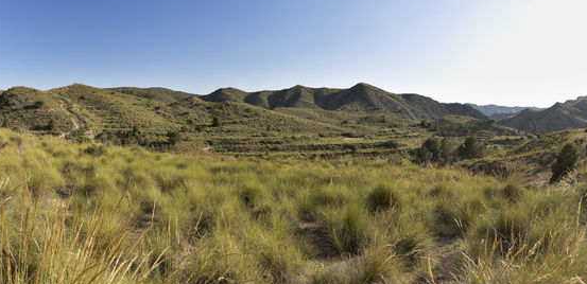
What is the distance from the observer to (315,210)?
3296mm

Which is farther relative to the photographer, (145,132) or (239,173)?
(145,132)

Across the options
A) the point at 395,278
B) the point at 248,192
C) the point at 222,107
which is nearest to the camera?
the point at 395,278

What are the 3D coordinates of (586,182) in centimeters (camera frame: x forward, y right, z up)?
(303, 432, -60)

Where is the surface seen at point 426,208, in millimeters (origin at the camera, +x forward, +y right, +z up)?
(3179, 1986, -989)

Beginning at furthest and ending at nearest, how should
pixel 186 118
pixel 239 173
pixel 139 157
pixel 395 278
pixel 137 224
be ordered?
pixel 186 118, pixel 139 157, pixel 239 173, pixel 137 224, pixel 395 278

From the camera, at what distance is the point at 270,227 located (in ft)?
8.68

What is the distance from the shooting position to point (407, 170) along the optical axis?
7.68 m

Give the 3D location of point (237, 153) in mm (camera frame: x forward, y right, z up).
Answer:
(42706, -10739, -2148)

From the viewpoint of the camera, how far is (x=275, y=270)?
2.09 metres

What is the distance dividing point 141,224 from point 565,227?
4448 mm

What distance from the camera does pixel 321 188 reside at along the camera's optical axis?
4286 mm

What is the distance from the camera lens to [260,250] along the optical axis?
81.2 inches

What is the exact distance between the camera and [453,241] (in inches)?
108

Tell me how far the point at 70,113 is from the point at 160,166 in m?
51.5

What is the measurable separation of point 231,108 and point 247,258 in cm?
7828

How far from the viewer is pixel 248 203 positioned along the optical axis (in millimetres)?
3568

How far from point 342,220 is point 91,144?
11.0m

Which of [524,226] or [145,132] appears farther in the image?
[145,132]

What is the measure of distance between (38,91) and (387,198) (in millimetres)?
69081

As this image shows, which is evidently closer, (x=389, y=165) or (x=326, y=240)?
(x=326, y=240)

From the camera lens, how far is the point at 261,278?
1822 mm

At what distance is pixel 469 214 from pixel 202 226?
3.63m
